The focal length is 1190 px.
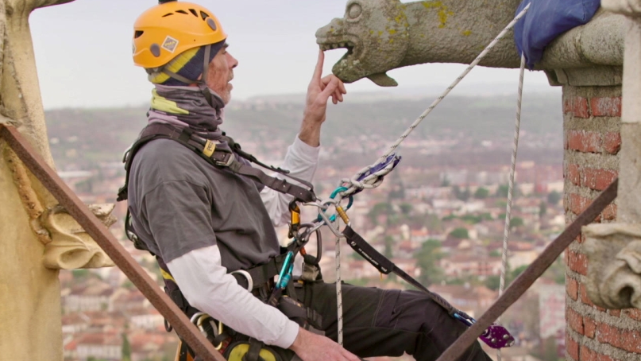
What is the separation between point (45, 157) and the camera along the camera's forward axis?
162 inches

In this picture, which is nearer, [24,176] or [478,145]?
[24,176]

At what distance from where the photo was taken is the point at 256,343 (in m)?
4.15

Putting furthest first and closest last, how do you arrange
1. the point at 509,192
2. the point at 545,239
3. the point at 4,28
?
the point at 545,239, the point at 509,192, the point at 4,28

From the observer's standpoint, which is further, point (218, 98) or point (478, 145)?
point (478, 145)

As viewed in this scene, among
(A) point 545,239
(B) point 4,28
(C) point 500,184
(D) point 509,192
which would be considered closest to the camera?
(B) point 4,28

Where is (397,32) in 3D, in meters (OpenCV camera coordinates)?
(0.38, -0.72, 5.80)

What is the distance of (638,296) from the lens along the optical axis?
8.88ft

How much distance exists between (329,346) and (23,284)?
109cm

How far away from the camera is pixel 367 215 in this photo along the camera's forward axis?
65.5 meters

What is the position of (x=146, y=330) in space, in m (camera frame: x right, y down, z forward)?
(-8.52, 7.33, 57.97)

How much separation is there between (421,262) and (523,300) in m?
7.00

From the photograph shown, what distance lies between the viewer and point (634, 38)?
2777mm

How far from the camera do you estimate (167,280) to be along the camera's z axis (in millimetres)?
4298

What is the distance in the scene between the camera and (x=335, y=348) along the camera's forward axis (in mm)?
4204

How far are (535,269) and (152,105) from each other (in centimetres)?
172

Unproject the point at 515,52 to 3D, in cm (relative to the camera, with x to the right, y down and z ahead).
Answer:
(92, -60, 563)

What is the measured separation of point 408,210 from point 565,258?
200 feet

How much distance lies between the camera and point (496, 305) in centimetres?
335

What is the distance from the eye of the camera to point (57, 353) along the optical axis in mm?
4290

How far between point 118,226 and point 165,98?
49875 millimetres

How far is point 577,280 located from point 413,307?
1092mm
